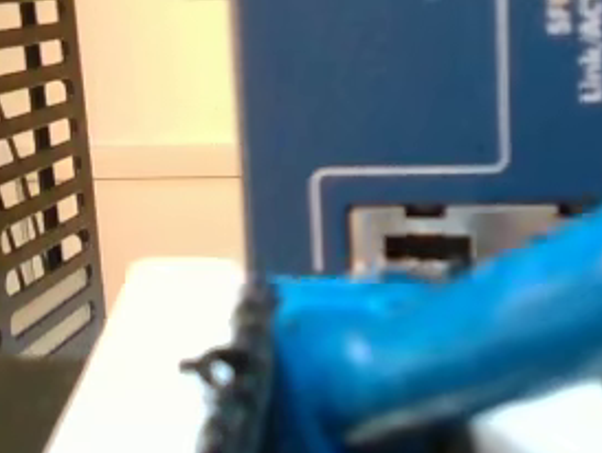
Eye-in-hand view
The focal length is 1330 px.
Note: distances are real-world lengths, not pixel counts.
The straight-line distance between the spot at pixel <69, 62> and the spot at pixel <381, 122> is 40.7 centimetres.
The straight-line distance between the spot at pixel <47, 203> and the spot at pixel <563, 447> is 41.0 centimetres.
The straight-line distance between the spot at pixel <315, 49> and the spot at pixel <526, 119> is 1.8 centimetres.
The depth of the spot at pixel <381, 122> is 10.8 centimetres.
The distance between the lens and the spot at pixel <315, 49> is 10.8 centimetres.
